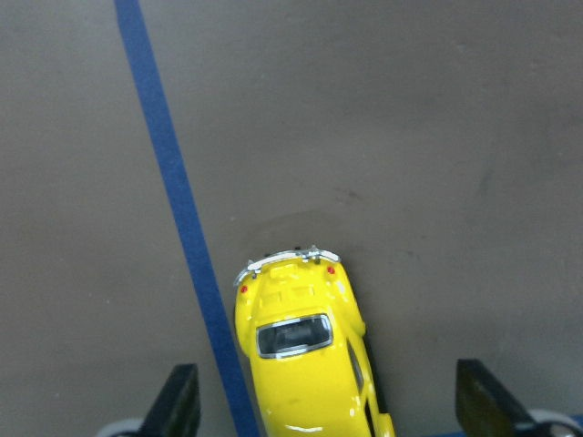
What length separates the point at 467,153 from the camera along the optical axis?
15.3cm

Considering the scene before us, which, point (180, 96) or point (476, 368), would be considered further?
point (180, 96)

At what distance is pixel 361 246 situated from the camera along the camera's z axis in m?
0.164

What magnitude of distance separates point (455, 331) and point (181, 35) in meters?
0.155

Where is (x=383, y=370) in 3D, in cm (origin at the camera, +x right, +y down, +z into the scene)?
(3.6, 6.4, 17.5)

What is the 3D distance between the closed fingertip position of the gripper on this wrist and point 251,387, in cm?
4.1

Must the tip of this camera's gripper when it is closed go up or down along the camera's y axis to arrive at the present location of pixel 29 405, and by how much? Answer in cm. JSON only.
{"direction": "down", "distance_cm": 2.9}

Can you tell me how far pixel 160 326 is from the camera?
0.180 metres

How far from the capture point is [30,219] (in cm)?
17.6

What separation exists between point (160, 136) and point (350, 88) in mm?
74

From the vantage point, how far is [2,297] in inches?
7.29

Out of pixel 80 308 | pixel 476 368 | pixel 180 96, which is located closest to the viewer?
pixel 476 368

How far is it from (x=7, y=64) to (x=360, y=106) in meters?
0.137

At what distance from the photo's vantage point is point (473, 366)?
138 mm

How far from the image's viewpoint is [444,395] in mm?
174

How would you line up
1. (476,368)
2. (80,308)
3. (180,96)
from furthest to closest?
(80,308) → (180,96) → (476,368)

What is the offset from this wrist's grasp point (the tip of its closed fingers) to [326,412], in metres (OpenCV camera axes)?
(-0.001, 0.005, -0.021)

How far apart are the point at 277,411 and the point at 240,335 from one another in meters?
0.029

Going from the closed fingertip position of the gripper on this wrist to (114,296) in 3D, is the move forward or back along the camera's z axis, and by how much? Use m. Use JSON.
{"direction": "forward", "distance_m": 0.020}

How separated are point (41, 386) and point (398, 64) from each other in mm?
208

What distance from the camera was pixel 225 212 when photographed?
167 mm

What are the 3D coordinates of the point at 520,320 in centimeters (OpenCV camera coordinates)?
(8.7, 4.1, 16.4)

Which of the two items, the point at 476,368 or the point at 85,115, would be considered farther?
the point at 85,115

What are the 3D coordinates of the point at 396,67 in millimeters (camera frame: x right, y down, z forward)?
(35, -52, 149)

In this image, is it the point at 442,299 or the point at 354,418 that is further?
the point at 442,299

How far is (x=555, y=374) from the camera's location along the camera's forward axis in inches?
6.58

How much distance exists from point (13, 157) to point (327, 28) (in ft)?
0.443
